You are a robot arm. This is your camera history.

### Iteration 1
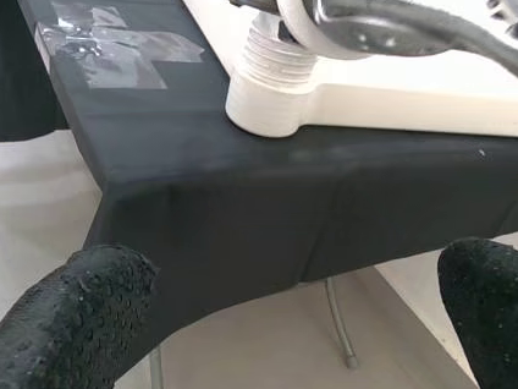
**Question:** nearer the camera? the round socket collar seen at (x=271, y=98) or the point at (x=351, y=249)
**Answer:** round socket collar seen at (x=271, y=98)

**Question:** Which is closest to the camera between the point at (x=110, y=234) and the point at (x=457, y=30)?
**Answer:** point at (x=457, y=30)

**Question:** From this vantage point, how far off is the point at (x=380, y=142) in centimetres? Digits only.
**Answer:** 36.7


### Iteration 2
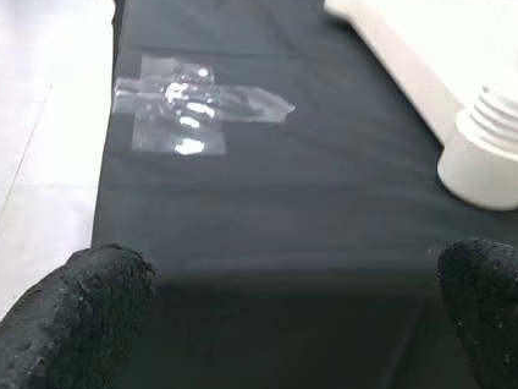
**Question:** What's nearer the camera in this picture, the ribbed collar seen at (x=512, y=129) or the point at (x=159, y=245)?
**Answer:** point at (x=159, y=245)


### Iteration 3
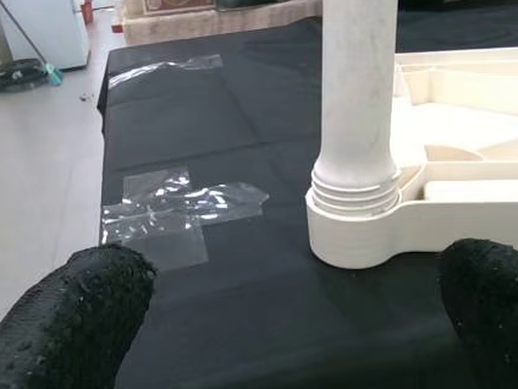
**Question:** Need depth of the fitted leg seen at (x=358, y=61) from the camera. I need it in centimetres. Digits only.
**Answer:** 26.3


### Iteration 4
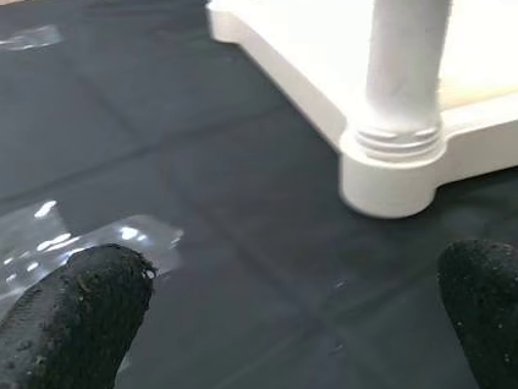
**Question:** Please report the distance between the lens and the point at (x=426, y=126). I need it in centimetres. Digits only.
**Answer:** 27.4

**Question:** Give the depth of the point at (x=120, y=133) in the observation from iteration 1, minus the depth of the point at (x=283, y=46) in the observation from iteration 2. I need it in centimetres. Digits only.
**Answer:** -19.9

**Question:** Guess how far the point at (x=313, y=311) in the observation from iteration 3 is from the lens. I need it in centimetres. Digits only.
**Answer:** 26.6

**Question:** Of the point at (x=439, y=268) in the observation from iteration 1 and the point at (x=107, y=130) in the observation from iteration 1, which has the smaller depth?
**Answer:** point at (x=439, y=268) in the observation from iteration 1

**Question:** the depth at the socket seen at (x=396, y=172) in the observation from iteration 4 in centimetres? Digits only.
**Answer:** 27.7

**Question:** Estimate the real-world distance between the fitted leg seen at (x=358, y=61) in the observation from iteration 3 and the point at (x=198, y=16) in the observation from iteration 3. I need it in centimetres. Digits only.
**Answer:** 116.1

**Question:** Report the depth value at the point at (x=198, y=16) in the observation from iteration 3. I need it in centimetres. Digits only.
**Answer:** 133.2

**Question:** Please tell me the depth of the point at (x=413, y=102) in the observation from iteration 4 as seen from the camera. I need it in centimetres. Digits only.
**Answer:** 26.7

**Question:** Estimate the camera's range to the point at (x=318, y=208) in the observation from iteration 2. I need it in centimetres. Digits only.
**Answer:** 27.4

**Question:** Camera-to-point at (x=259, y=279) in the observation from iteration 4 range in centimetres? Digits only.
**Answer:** 25.7

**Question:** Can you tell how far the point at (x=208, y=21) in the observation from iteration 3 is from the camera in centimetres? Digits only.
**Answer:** 134.0

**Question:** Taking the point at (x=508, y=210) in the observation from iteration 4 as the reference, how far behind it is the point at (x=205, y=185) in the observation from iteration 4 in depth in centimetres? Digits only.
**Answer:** 4.6

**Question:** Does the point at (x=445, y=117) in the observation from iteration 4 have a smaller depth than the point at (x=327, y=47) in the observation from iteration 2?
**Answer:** Yes

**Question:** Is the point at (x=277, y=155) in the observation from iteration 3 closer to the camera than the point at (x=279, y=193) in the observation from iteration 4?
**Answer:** No

